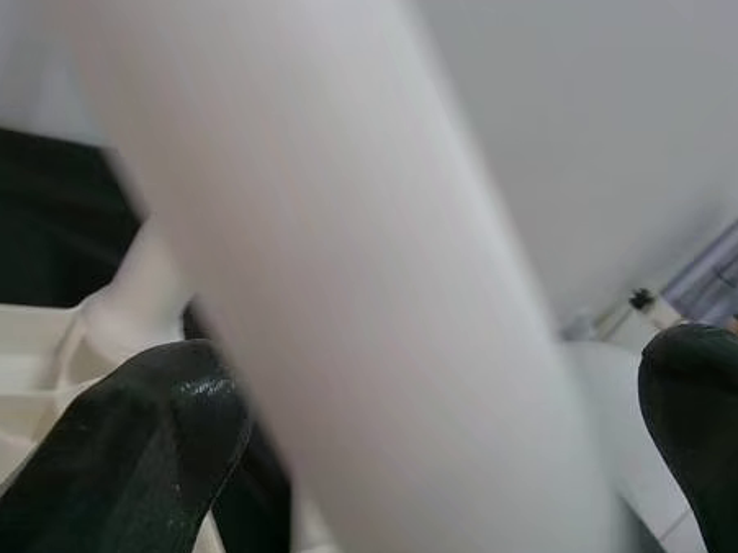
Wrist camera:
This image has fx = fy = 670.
Tell me whether the point at (23, 401) is closer to the camera than the point at (676, 364). Reply YES or NO.

NO.

Which one is farther, camera-wise: the point at (501, 465) or the point at (54, 352)?

The point at (54, 352).

what's the real distance the point at (54, 352) to the point at (676, 364)

13.2 inches.

